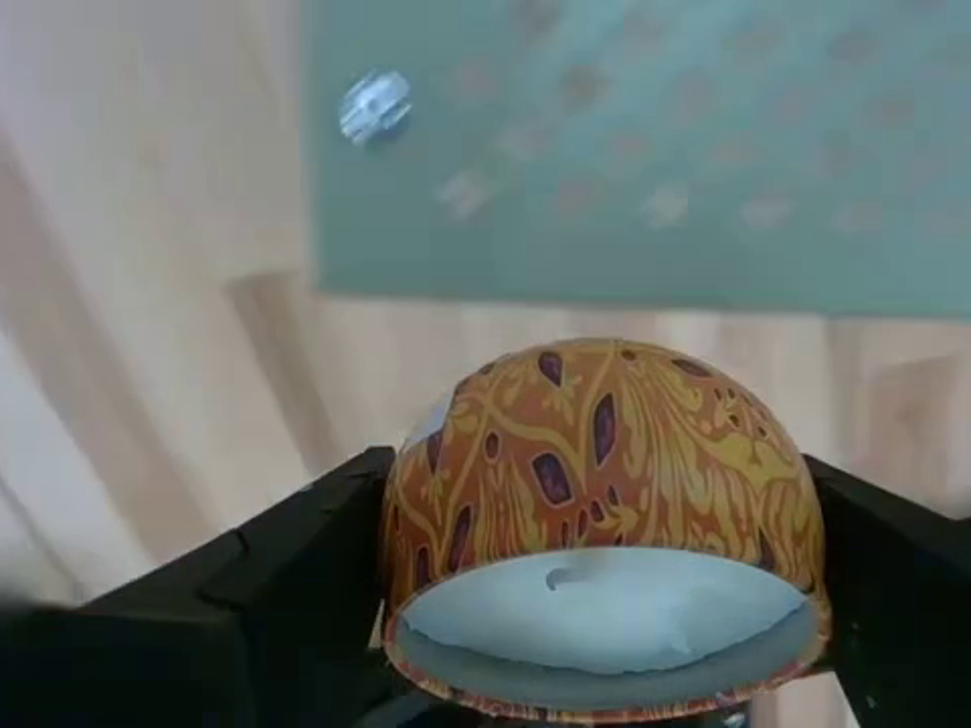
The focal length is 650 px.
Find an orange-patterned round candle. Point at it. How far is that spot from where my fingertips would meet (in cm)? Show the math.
Where the fingertips would meet: pixel (592, 477), depth ≈ 10.9 cm
Orange-patterned round candle: pixel (603, 518), depth ≈ 6.9 cm
Forward = object depth − fingertip depth = 6.9 − 10.9 = -4.0 cm
Right of the fingertips ≈ -0.3 cm
Down from the fingertips ≈ -0.2 cm
Distance = √(forward² + right² + down²) = √((-4.0)² + (-0.3)² + (-0.2)²) = 4.0 cm
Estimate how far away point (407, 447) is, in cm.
9.1
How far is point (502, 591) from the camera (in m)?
0.09
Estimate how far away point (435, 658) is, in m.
0.09
